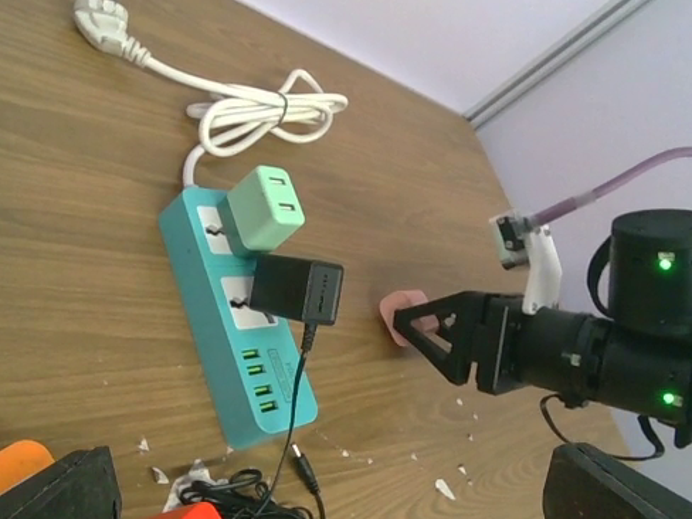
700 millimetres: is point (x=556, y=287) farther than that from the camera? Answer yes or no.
no
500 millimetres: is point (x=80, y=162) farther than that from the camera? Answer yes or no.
no
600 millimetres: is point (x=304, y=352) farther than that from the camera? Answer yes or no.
no
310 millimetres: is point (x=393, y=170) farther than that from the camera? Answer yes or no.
yes
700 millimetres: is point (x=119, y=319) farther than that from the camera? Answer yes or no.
no
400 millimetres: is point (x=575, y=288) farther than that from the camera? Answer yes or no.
yes
